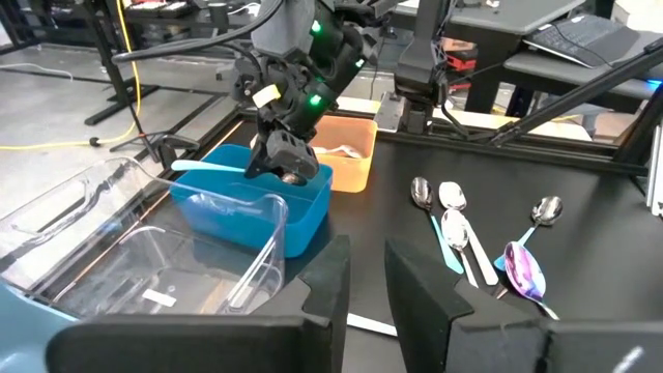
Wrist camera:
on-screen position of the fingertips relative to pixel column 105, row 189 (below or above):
below
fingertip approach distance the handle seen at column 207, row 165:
14.0 inches
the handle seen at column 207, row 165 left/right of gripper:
left
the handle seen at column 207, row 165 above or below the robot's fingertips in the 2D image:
above
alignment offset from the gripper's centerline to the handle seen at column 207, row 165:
7.5 inches to the left and 2.8 inches down
